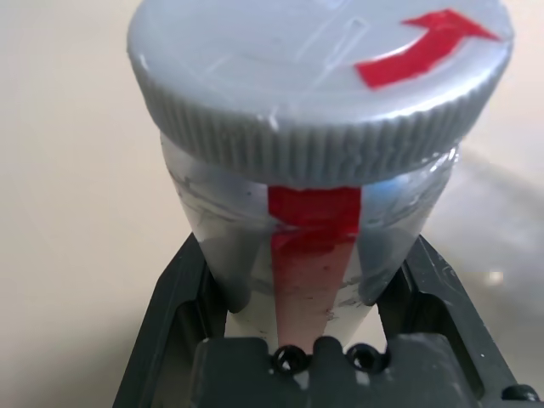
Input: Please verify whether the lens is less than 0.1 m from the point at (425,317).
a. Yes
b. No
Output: a
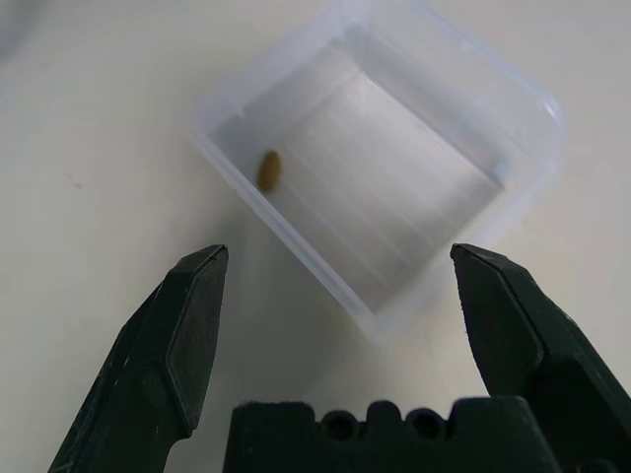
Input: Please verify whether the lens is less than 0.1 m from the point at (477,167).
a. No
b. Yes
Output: a
